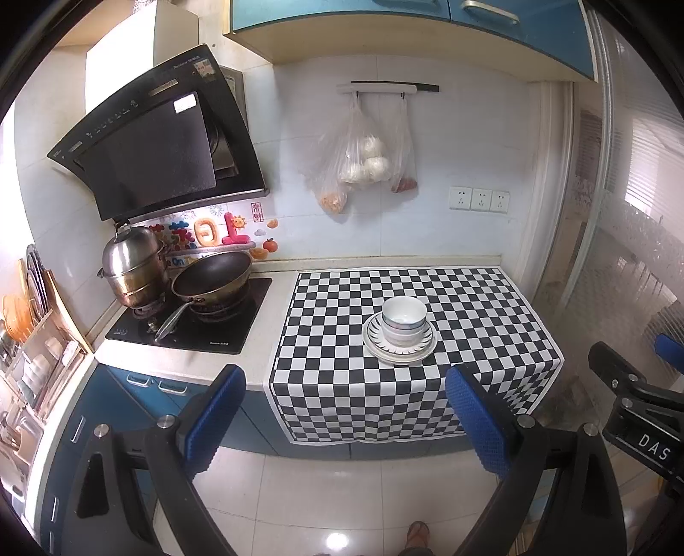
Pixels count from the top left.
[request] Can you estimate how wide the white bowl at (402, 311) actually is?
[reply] 0.113 m.
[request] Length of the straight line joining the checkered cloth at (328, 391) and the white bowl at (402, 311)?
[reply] 0.270 m.
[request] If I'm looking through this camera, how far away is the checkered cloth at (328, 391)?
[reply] 0.607 m.
